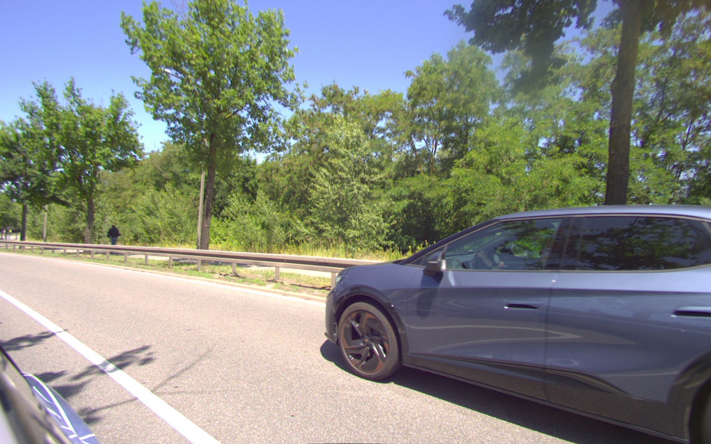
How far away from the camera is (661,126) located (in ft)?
51.0

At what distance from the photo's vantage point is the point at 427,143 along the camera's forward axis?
2563cm

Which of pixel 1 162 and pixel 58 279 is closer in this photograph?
pixel 58 279

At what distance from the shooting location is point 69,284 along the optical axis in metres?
9.98

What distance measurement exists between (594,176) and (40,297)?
1892cm

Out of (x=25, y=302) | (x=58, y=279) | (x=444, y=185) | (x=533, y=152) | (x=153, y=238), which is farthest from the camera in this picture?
(x=153, y=238)

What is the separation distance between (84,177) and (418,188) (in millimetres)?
18647

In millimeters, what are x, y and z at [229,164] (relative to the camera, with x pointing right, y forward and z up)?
(-5195, 15928, 2346)

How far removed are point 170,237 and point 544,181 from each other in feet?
84.8

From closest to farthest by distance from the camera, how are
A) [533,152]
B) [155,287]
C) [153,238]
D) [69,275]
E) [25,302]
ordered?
[25,302]
[155,287]
[69,275]
[533,152]
[153,238]

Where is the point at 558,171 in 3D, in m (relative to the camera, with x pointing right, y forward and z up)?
(7.52, 13.33, 1.72)

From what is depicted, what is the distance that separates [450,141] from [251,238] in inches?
507

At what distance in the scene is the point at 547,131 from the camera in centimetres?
1577

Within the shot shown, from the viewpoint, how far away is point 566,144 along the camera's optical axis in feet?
52.3

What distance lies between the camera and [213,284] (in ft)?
31.7

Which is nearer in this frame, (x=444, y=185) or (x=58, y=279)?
(x=58, y=279)

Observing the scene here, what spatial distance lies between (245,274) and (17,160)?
2595cm

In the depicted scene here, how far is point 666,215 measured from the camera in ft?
7.50

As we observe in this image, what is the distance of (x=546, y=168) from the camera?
524 inches

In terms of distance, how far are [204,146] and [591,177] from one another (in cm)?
1519

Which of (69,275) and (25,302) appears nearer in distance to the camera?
(25,302)

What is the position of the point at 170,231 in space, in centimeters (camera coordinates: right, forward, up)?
(-1378, 2840, -81)

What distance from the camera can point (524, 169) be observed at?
52.8 feet
